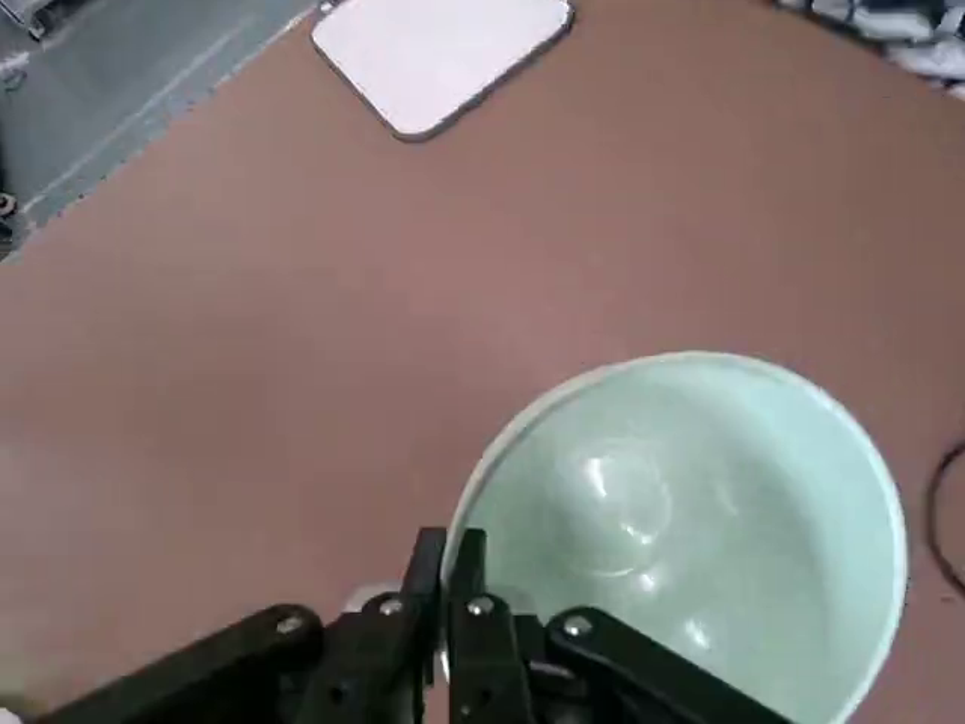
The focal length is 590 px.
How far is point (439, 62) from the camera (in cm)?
67.4
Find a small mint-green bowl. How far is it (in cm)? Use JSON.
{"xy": [691, 493], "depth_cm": 17.5}
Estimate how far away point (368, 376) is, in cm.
53.9
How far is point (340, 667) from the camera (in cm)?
8.4
